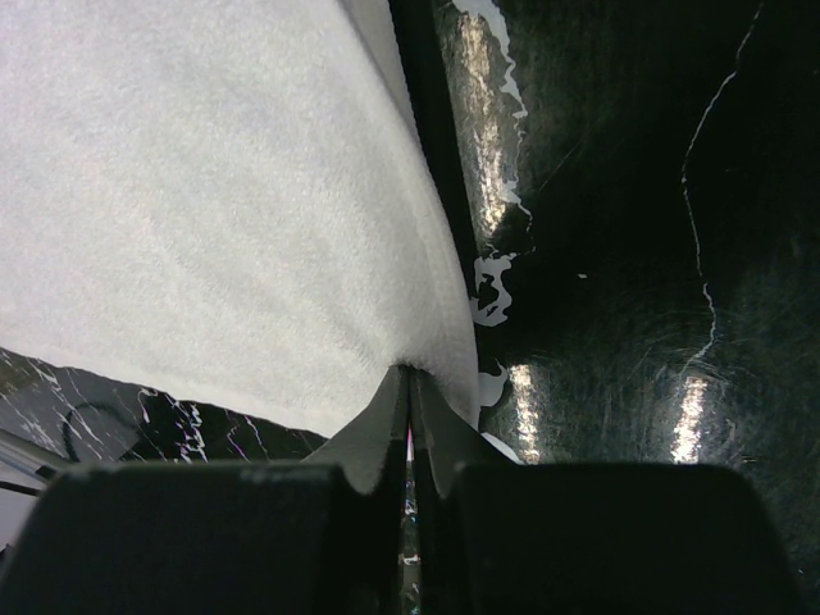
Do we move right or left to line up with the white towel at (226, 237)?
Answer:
left
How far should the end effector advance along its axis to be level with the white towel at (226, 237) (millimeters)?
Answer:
26 millimeters
